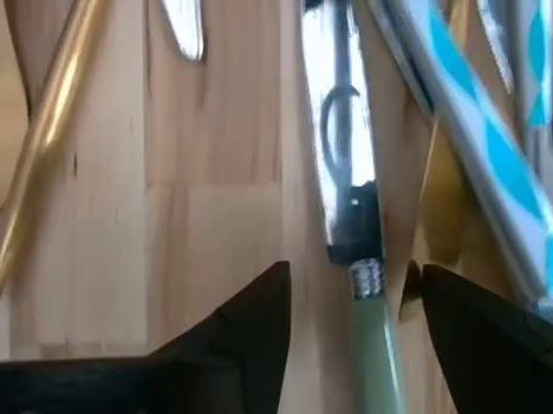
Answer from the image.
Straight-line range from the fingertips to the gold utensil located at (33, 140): 11.3 cm.
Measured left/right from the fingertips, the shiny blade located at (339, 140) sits 0.8 cm to the left.
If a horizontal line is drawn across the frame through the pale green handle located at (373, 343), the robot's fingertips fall above it.
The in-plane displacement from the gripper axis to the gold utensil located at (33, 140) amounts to 10.5 cm to the left and 3.5 cm up.
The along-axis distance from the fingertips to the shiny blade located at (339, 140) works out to 1.9 cm.
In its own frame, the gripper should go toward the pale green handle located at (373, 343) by 0.2 cm to the right and 1.9 cm down.
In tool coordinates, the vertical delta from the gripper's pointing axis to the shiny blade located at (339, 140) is 3.5 cm up.
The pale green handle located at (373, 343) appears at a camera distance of 11.1 cm.
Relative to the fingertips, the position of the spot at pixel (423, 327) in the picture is lower.
